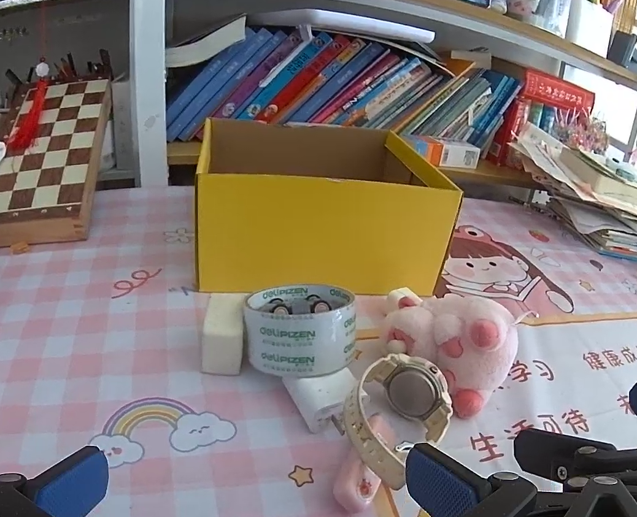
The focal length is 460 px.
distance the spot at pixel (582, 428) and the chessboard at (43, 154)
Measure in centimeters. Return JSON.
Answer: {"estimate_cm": 65.1}
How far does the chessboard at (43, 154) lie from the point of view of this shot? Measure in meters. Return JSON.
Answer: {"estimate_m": 0.487}
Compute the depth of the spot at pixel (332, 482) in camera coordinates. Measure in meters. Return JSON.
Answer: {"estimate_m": 0.263}
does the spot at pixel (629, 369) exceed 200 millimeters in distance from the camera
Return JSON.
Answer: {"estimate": true}
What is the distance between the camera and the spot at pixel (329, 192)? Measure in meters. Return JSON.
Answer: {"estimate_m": 0.389}
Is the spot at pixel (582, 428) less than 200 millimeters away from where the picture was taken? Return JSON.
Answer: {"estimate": false}
